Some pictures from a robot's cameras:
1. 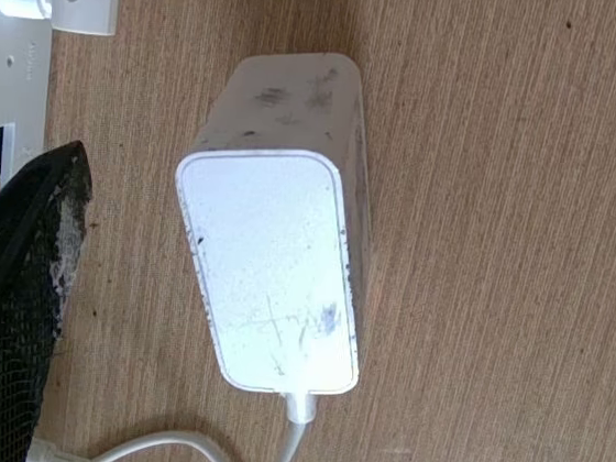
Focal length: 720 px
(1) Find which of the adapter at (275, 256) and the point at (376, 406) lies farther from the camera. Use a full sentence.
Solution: From the camera's viewpoint, the farther of the adapter at (275, 256) and the point at (376, 406) is the point at (376, 406).
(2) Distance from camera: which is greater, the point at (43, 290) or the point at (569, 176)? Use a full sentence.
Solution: Of the point at (43, 290) and the point at (569, 176), the one sitting further away is the point at (569, 176).
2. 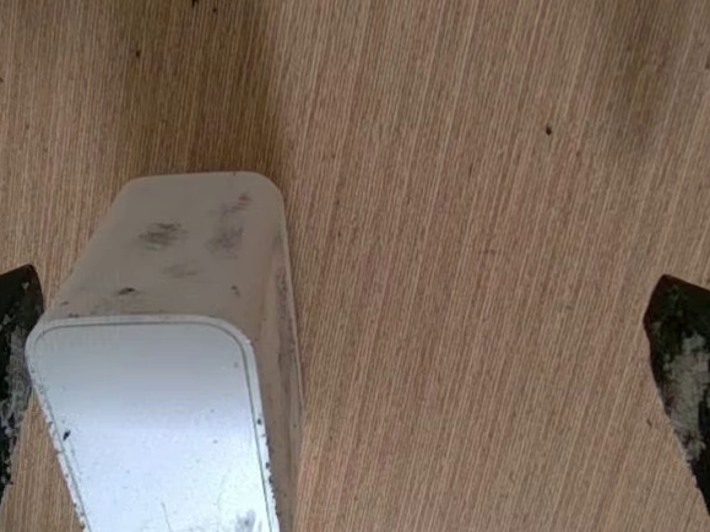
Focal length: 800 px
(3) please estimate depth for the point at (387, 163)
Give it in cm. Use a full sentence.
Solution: From the lens, the point at (387, 163) is about 15.9 centimetres away.
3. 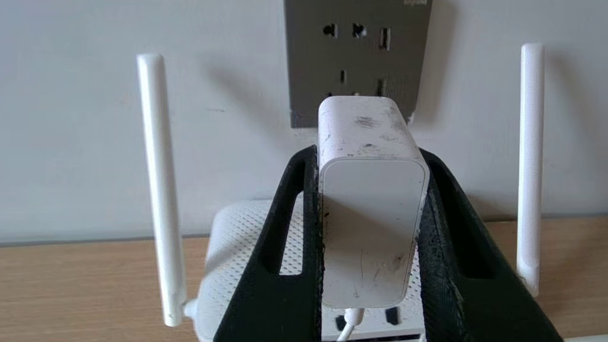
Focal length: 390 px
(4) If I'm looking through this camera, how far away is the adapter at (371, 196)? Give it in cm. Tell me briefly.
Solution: The scene depth at the adapter at (371, 196) is 10.4 centimetres.
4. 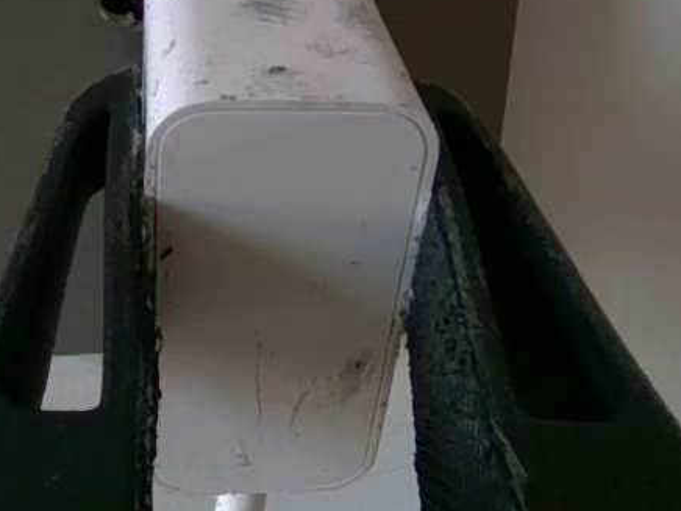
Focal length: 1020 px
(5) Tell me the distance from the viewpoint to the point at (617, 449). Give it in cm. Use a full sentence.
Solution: The z-distance from the camera to the point at (617, 449) is 8.2 centimetres.
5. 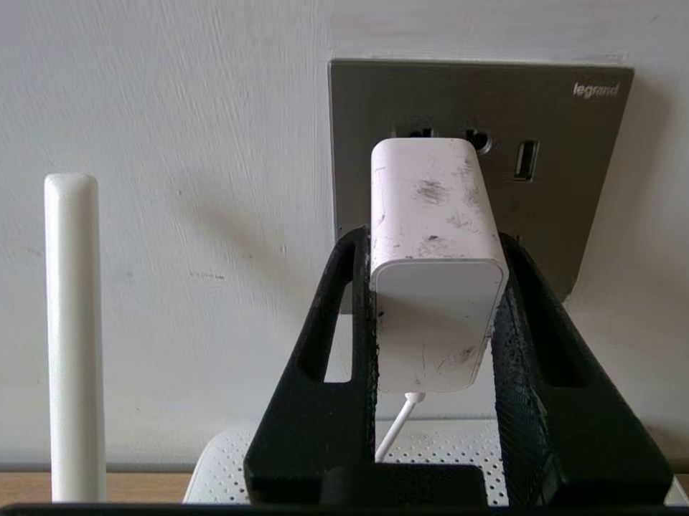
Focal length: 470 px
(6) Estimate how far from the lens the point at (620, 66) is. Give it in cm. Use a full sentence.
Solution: From the look of it, the point at (620, 66) is 12.9 centimetres from the camera.
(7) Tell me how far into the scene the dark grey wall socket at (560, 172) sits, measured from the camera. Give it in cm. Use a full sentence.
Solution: The distance between the lens and the dark grey wall socket at (560, 172) is 14.2 centimetres.
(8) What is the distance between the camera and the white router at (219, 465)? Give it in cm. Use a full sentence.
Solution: The photo places the white router at (219, 465) at a depth of 19.7 centimetres.
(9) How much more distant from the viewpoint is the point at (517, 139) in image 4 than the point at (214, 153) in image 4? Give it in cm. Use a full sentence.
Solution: Relative to the camera, the point at (517, 139) in image 4 is deeper than the point at (214, 153) in image 4 by 8.3 centimetres.
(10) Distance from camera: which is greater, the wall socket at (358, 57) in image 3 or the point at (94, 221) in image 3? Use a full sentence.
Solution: Of the wall socket at (358, 57) in image 3 and the point at (94, 221) in image 3, the more remote from the camera is the point at (94, 221) in image 3.
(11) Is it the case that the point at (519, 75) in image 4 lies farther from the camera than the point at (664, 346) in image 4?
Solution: No
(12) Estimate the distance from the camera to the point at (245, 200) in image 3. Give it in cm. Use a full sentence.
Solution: The point at (245, 200) in image 3 has a depth from the camera of 31.5 centimetres.
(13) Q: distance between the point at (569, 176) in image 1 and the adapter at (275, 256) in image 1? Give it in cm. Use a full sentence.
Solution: Between the point at (569, 176) in image 1 and the adapter at (275, 256) in image 1, the distance is 9.9 centimetres.
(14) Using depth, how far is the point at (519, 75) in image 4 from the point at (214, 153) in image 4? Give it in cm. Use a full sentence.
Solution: The distance from the point at (519, 75) in image 4 to the point at (214, 153) in image 4 is 9.0 centimetres.
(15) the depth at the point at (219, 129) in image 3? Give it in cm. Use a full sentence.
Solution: From the lens, the point at (219, 129) in image 3 is about 27.9 centimetres away.
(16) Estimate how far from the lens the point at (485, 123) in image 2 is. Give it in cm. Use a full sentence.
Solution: The camera is separated from the point at (485, 123) in image 2 by 15.8 centimetres.
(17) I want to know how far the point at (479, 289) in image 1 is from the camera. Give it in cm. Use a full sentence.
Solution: The depth of the point at (479, 289) in image 1 is 19.7 centimetres.
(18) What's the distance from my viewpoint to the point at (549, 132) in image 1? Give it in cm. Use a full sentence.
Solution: From the look of it, the point at (549, 132) in image 1 is 18.4 centimetres from the camera.
